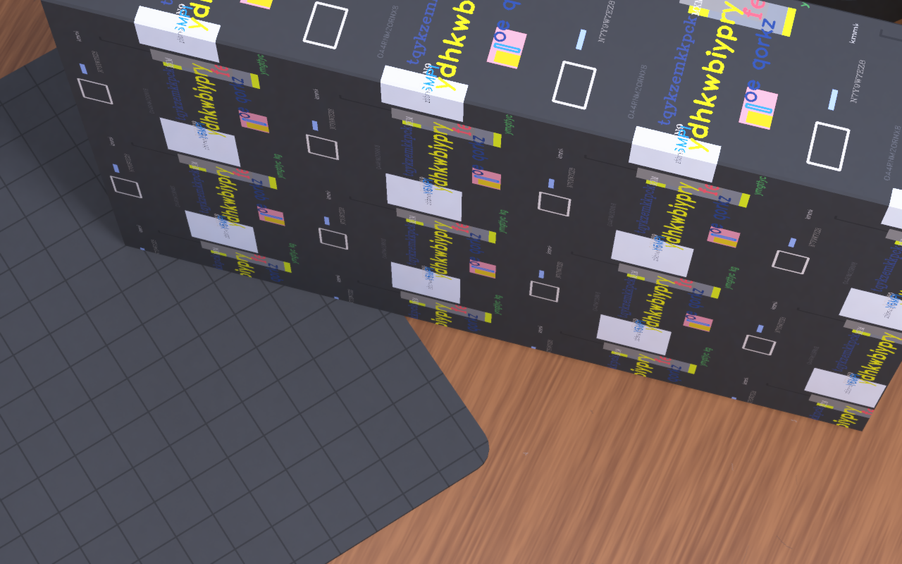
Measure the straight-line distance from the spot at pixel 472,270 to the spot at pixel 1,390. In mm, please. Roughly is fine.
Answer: 189 millimetres
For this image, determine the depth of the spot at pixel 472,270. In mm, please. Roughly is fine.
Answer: 799 millimetres
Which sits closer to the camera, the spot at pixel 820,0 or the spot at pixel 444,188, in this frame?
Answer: The spot at pixel 444,188
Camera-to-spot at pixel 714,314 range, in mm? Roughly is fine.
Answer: 777 millimetres
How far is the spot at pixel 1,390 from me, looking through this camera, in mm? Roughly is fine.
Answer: 850 millimetres
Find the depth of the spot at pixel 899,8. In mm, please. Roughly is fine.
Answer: 894 millimetres
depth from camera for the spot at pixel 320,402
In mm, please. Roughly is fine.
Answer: 849 millimetres
